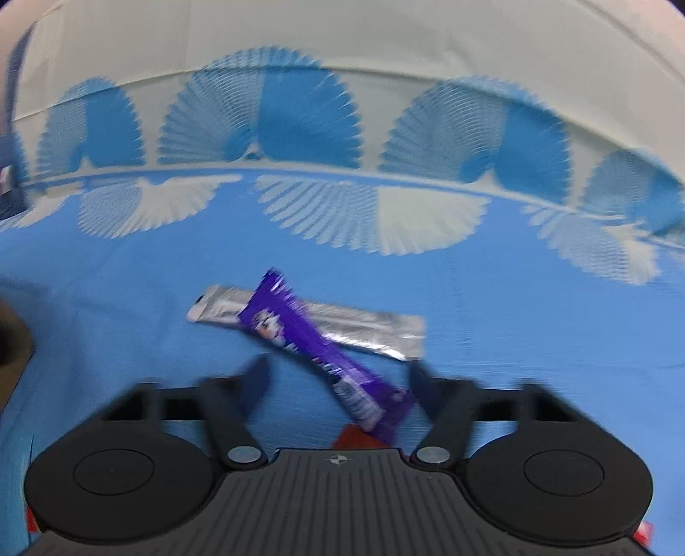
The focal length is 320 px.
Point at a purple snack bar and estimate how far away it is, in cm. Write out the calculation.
Position in the image: (308, 342)
Opposite edges: (253, 293), (402, 420)
Size in pixels = √((402 - 253)² + (420 - 293)²) = 196 px
Actual size ≈ 11.6 cm
Depth = focal length × actual size / size in pixels = 320 × 11.6 / 196 = 18.9 cm
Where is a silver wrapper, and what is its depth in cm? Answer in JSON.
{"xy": [364, 329], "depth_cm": 20.9}
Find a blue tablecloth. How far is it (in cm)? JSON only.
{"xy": [129, 342], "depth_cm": 19.9}
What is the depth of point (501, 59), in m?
0.29
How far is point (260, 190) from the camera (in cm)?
35.5
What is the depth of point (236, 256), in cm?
27.4
